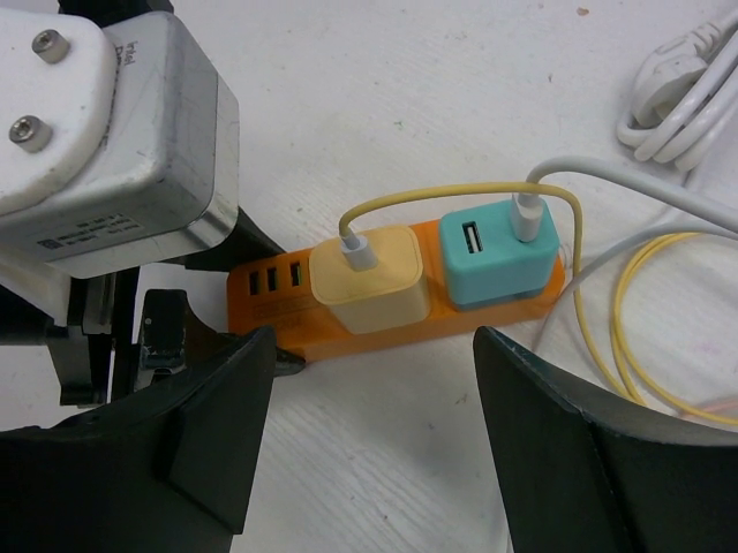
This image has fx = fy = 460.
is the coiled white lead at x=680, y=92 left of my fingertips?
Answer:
no
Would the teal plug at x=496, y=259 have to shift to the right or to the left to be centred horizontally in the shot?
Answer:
left
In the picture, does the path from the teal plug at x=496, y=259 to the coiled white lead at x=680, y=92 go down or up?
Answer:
up
